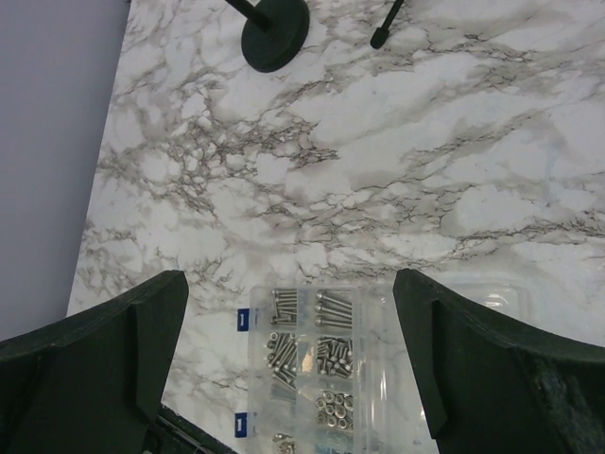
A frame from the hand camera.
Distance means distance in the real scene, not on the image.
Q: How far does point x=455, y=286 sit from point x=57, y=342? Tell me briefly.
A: It's about 0.332 meters.
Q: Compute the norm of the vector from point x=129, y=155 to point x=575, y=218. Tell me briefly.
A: I get 0.673 meters.
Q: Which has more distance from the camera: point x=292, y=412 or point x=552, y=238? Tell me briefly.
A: Looks like point x=292, y=412.
